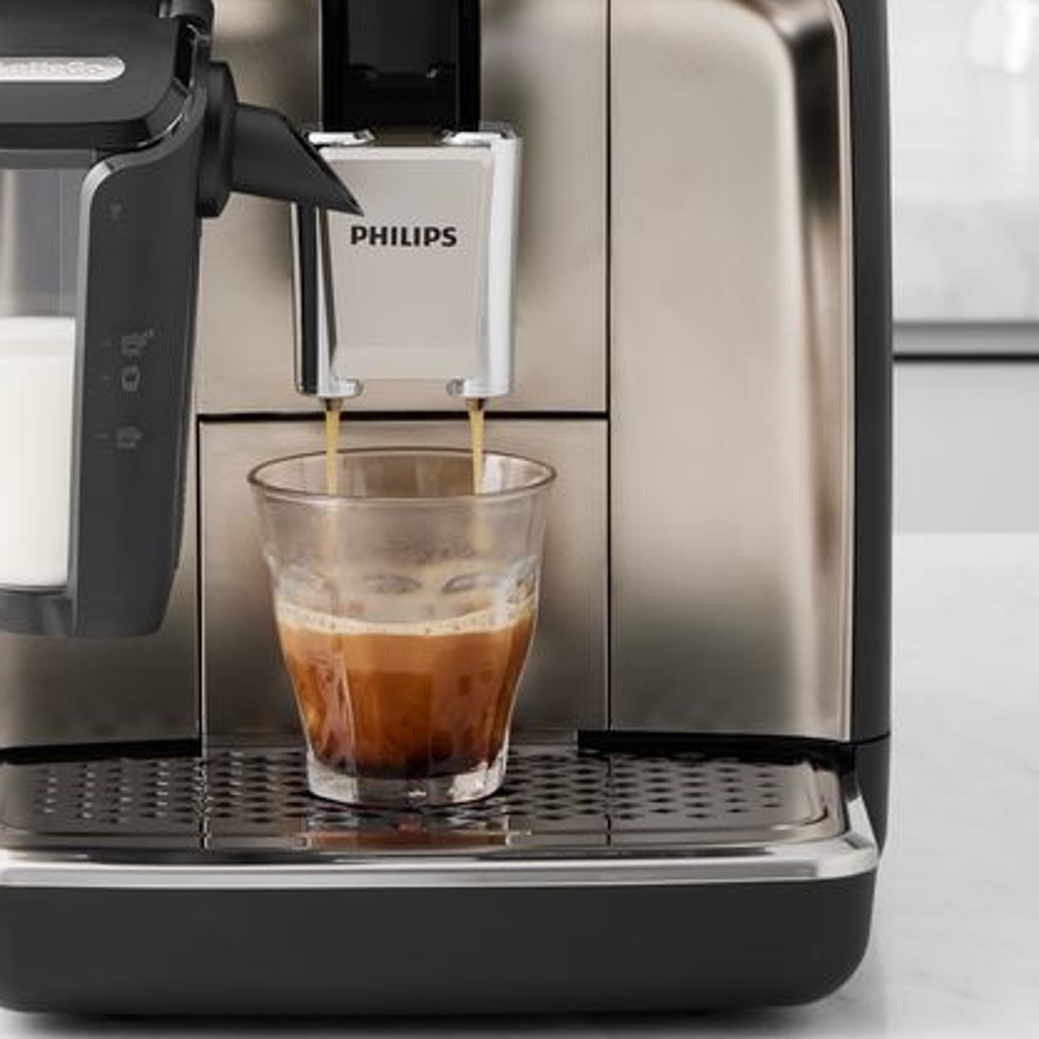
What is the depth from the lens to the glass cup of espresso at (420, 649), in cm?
163.3
